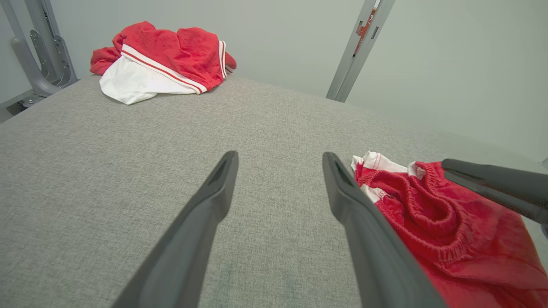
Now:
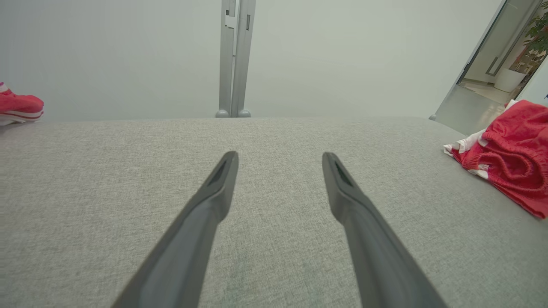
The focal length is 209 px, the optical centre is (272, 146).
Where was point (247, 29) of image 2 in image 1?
[373, 37]
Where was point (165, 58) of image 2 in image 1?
[302, 49]
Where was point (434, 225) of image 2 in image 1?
hidden
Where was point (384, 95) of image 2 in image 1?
[489, 125]
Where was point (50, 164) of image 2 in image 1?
[260, 99]
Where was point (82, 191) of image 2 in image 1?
[280, 116]
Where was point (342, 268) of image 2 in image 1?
hidden
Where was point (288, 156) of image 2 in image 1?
[393, 137]
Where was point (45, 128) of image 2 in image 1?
[245, 79]
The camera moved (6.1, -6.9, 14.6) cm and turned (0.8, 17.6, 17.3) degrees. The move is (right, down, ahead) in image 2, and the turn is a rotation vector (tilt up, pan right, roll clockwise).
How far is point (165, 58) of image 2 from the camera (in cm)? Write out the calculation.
Match in image 1: (302, 49)
Lens distortion: small
With the camera's turn undone = (302, 49) rotated by (-0.8, -17.6, -17.3) degrees = (208, 55)
Parallax in x = 208 - 165 = 43 px
Pixels from centre = 208 - 272 = -64 px
Depth = (focal length * move right - pixels from centre * move ahead) / parallax = (209 * 6.1 - (-64) * 14.6) / 43 = (1274.9 - (-934.4)) / 43 = 2209.3 / 43 = 51.4 cm
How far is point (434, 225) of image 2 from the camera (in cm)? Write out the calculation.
Match in image 1: hidden, so can't triangulate
Depth: about 20.9 cm
